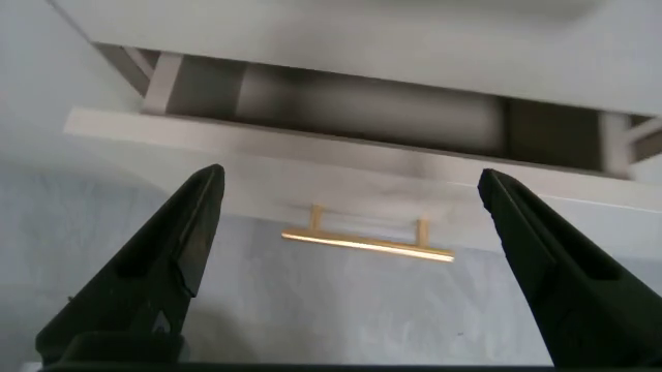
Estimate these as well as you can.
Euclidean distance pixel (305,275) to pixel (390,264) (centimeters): 17.3
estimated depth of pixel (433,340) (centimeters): 65.5
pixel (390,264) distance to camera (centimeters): 68.9
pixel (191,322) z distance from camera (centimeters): 66.3
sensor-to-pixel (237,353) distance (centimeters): 65.1
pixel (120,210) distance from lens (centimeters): 72.8
